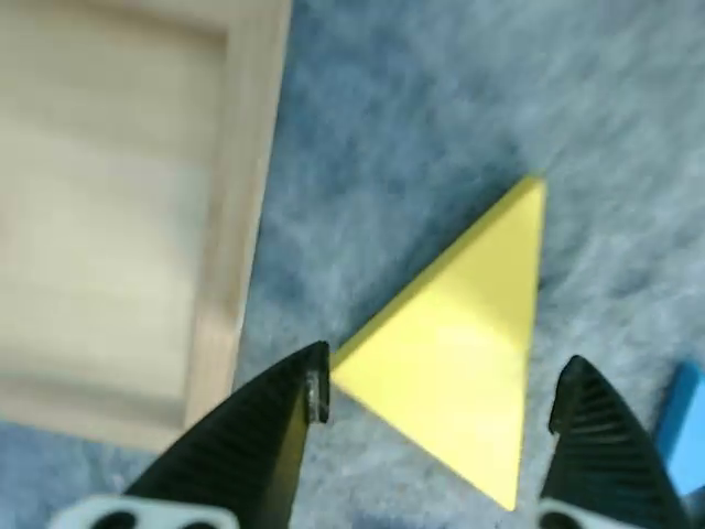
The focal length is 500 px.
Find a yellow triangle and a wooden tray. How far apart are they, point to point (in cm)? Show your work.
Yellow triangle: at (436, 364), depth ≈ 12.1 cm
Wooden tray: at (138, 104), depth ≈ 10.5 cm
Offset in the image plane ≈ 8.7 cm
Depth offset = 12.1 − 10.5 = 1.6 cm
Total distance = √(offset in the image plane² + depth offset²) = √(8.7² + 1.6²) = 8.8 cm
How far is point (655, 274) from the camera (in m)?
0.12
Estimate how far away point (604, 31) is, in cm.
9.8
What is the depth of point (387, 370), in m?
0.12
